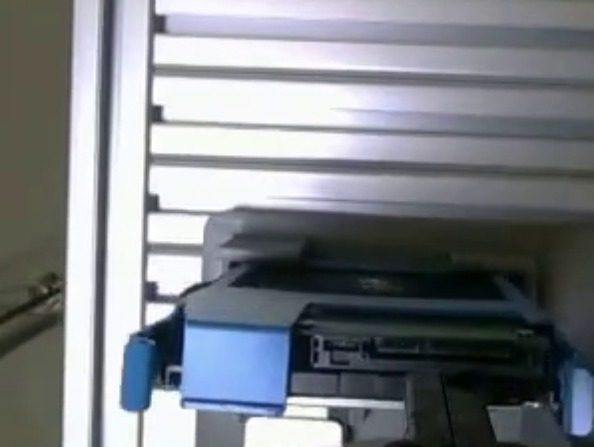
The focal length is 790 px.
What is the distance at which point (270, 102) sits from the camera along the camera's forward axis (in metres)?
0.360

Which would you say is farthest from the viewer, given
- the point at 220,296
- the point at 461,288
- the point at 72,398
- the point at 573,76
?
the point at 72,398

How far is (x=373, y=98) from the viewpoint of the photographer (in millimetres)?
354

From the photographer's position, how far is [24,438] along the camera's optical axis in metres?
1.271

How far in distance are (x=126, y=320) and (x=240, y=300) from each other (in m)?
0.157

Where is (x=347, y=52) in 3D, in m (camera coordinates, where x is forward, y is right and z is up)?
(0.354, 0.023, 0.077)

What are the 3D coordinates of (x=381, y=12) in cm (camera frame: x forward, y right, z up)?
(35.1, 3.8, 9.6)

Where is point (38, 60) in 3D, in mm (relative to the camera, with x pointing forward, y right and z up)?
(1232, -392, 249)

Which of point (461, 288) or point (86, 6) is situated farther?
point (86, 6)

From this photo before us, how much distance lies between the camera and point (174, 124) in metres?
0.367

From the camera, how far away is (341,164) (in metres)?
0.358

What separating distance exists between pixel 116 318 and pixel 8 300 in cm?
96.5

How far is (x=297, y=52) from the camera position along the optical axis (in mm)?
357

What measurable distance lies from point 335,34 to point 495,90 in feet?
0.252

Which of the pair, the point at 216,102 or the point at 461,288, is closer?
the point at 461,288

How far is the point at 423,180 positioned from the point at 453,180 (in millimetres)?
14

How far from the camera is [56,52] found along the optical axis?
1226 millimetres

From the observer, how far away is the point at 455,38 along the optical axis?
13.71 inches

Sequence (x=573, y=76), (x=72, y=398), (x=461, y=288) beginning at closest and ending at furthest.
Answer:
(x=461, y=288), (x=573, y=76), (x=72, y=398)

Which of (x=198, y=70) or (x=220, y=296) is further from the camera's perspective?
(x=198, y=70)

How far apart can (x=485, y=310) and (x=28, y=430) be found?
1.174m

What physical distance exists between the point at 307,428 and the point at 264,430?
0.019 m

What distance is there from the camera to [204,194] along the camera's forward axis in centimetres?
36.7
